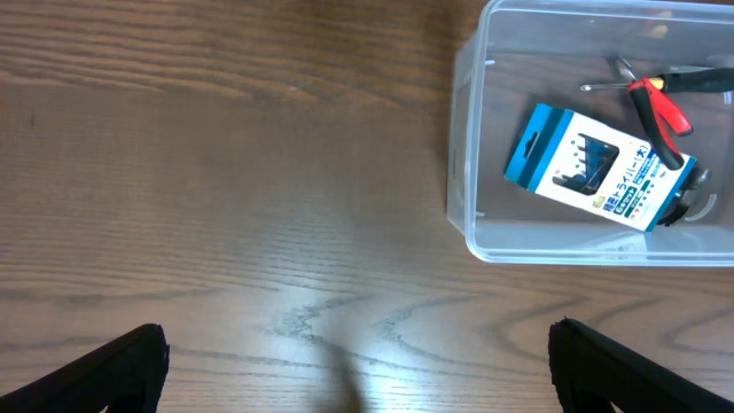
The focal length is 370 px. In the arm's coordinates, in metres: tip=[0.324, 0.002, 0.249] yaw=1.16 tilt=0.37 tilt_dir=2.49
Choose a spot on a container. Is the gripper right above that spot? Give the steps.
Container: at (541, 46)
Where the gripper would land: (344, 214)
Offset right in the image ≈ 0.184 m
Offset up in the image ≈ 0.159 m
Image right, in the arm's axes = (cos(yaw), sin(yaw)) = (cos(1.16), sin(1.16)) = (0.399, 0.917)
Image up, in the arm's axes = (-sin(yaw), cos(yaw)) = (-0.917, 0.399)
Move = offset right × image right + offset up × image up = 0.184 × (0.399, 0.917) + 0.159 × (-0.917, 0.399) = (-0.072, 0.232) m
Goal = tip + move = (0.324, 0.002) + (-0.072, 0.232) = (0.252, 0.234) m
Distance to move = √((-0.072)² + 0.232²) = 0.243 m
Lined up (within 0.02 m)? 0.243 ≥ 0.02, so no
